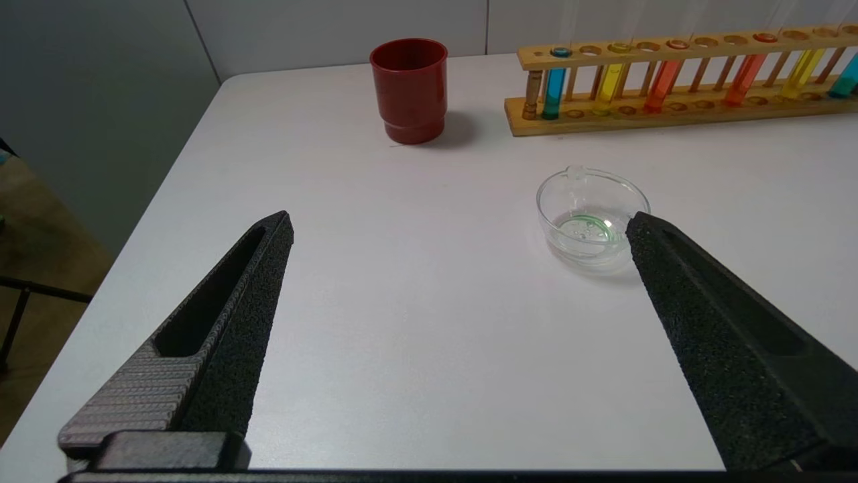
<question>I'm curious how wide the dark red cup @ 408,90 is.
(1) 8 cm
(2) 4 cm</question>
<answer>1</answer>
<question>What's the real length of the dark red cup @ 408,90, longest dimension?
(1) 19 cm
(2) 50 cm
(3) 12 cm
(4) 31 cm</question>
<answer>3</answer>
